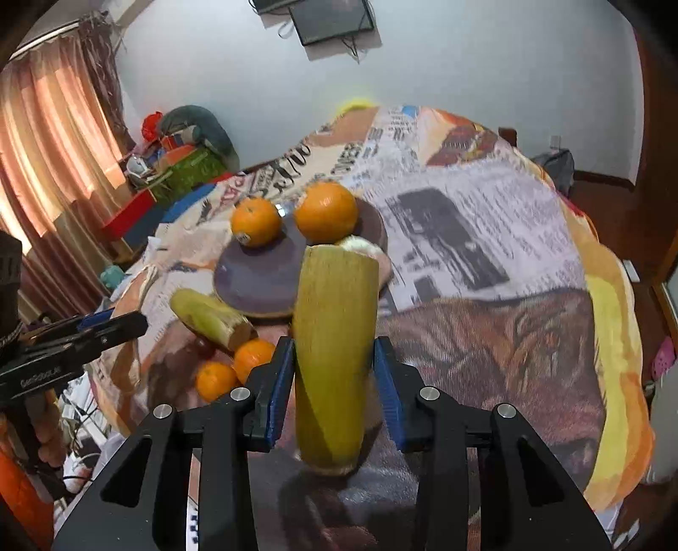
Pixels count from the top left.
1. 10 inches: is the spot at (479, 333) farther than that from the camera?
No
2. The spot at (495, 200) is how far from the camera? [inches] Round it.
Maybe 10 inches.
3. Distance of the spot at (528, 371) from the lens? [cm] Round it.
14 centimeters.
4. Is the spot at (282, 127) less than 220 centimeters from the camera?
Yes
